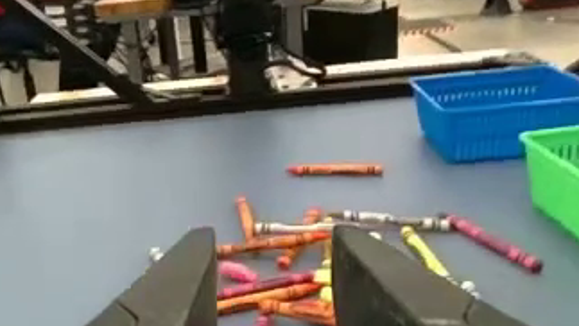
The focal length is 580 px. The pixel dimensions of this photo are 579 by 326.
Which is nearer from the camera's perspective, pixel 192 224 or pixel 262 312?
pixel 262 312

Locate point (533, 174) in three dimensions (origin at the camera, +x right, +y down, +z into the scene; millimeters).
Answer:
(186, 9, 478)

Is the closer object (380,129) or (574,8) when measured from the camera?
(380,129)

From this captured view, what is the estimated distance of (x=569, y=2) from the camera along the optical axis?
4.44 metres

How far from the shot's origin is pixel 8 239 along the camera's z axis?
0.46m

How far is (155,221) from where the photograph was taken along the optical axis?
0.48m

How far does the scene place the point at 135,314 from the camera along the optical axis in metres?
0.07

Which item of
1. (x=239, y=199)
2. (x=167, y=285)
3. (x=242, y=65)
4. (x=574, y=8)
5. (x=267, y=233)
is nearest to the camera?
(x=167, y=285)

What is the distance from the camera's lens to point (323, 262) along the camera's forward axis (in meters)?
0.41

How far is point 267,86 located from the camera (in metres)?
0.78

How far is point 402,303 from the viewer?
76mm

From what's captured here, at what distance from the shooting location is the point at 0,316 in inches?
14.39

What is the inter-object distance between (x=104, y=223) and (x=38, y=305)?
0.364 feet

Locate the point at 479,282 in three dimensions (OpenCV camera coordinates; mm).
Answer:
(119, 76, 389)

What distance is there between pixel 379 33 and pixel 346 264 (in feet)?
8.06

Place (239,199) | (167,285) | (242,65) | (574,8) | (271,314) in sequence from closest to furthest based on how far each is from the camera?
(167,285) < (271,314) < (239,199) < (242,65) < (574,8)

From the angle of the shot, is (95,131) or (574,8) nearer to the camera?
(95,131)

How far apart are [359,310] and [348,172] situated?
0.46m

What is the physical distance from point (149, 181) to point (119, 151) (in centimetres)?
10.5

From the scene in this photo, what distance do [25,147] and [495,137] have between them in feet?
1.69

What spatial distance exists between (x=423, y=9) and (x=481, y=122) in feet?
12.70

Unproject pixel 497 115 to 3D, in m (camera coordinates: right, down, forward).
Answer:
(0.186, -0.043, 0.557)

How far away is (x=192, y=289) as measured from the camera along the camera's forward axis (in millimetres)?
78
